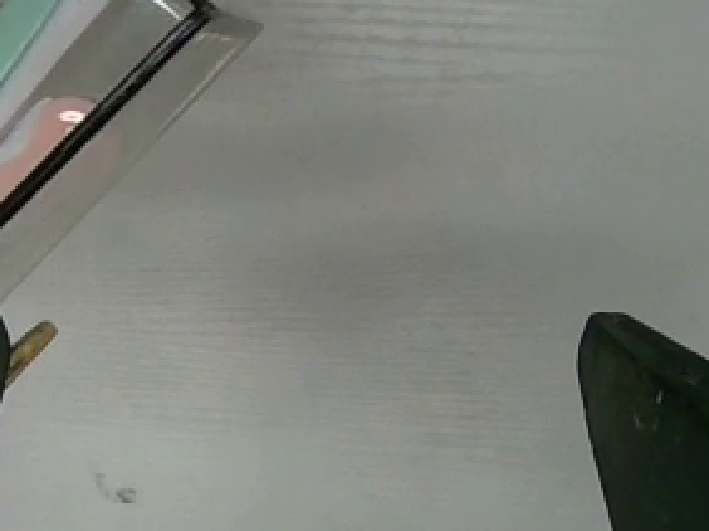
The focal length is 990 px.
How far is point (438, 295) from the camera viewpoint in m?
0.356

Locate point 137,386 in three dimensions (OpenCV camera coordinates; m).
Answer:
(-0.081, 0.045, 0.367)

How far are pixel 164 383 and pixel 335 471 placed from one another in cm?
7.2

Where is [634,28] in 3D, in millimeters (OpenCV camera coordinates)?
(96, -81, 335)

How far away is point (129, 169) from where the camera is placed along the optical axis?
351 millimetres

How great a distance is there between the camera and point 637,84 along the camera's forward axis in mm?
338

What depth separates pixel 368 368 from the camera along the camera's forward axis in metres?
0.362

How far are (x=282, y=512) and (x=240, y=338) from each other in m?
0.069

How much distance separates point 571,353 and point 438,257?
0.059m

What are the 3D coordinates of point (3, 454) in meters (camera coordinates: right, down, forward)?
(-0.134, 0.072, 0.375)

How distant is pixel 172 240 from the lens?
0.356m

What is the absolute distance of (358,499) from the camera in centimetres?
37.2

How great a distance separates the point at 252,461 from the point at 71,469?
2.75 inches

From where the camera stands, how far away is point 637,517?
0.127m

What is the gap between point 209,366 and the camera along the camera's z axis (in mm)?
365

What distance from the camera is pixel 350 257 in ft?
1.163

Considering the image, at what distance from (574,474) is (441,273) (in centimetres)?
9.0

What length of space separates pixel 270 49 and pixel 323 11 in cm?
2.3
